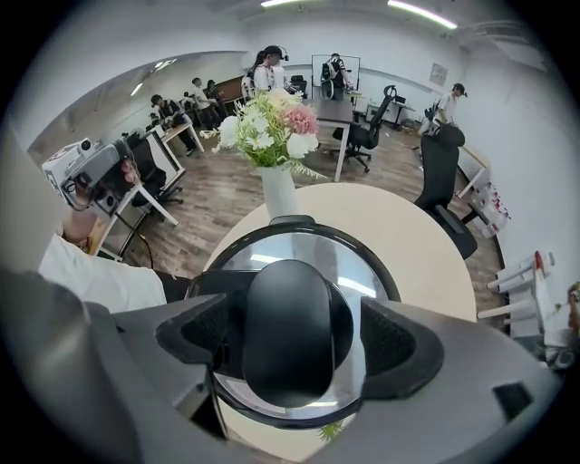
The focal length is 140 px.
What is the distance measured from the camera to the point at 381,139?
7.924ft

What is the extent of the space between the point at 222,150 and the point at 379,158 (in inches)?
122.91

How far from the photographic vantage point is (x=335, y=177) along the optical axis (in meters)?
1.624

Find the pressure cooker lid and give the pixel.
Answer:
[366,277]

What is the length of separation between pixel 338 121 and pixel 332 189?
40.66 inches

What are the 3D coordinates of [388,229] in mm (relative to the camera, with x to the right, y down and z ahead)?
(343, -5, 428)

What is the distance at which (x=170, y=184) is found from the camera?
6.573 ft

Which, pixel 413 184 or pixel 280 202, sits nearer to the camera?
pixel 280 202

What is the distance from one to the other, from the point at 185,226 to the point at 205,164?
1554 millimetres

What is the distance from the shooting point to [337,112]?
1.195m

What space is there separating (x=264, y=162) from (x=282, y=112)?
0.091 metres

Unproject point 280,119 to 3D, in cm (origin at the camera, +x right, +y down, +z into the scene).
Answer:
(-1.8, -17.8, 18.1)

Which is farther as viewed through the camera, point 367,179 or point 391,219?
point 367,179

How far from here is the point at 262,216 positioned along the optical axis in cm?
49.1

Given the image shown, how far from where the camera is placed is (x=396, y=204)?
485mm

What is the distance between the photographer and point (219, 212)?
5.053 ft

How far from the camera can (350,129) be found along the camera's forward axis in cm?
148.3
